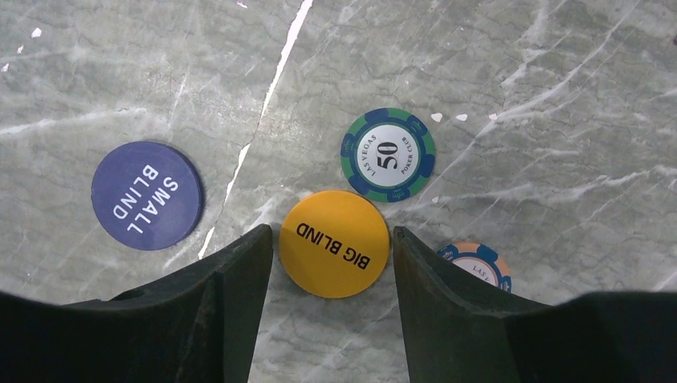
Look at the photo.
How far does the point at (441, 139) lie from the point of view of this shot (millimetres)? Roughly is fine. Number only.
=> 149
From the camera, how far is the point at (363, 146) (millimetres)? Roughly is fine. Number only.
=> 147
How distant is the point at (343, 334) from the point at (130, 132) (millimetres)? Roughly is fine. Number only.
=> 131
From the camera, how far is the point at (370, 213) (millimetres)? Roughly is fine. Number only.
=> 149
